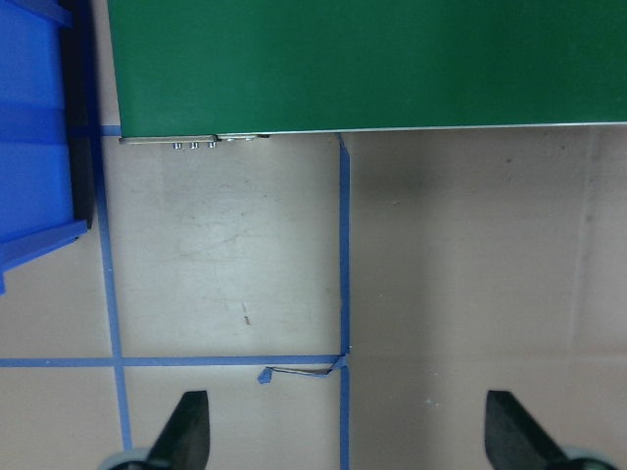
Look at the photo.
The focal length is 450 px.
Q1. Measure the straight-line distance from the spot at <513, 294> to the spot at <357, 232>.
[a] 18 cm
[b] 26 cm
A1. [a]

Q2. What's the distance to the spot at <36, 354> from the camera position?
[a] 31 cm
[b] 48 cm
A2. [b]

Q3. Find the depth of the spot at <444, 413>.
[a] 102 cm
[b] 49 cm
[c] 71 cm
A3. [b]

Q4. What's the distance to the spot at <107, 298> from the camera position?
[a] 16 cm
[b] 28 cm
[c] 47 cm
A4. [c]

Q5. Report the depth value at the spot at <357, 232>.
[a] 45 cm
[b] 185 cm
[c] 116 cm
[d] 73 cm
A5. [a]

Q6. Depth of the spot at <513, 294> from the viewer?
[a] 47 cm
[b] 82 cm
[c] 145 cm
A6. [a]

Q7. The spot at <444, 413> is how far from the spot at <36, 354>?
[a] 22 cm
[b] 11 cm
[c] 44 cm
[d] 6 cm
A7. [c]

Q8. Please compute the straight-line distance between the spot at <433, 352> and the spot at <107, 298>.
[a] 34 cm
[b] 17 cm
A8. [a]

